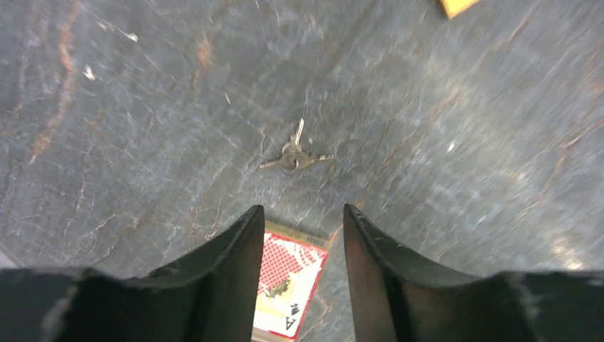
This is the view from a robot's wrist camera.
Point <27, 209> has a depth from the camera of 0.276 m.
The camera's distance to point <367, 318> comes out to 0.084 m.
In camera coordinates, point <365, 74> has a depth of 0.226 m.
The camera sees point <209, 58> at a depth of 0.232 m.
The segment joining point <27, 209> and point <367, 318> has a length of 0.330 m.
The depth of point <135, 216> is 0.269 m.
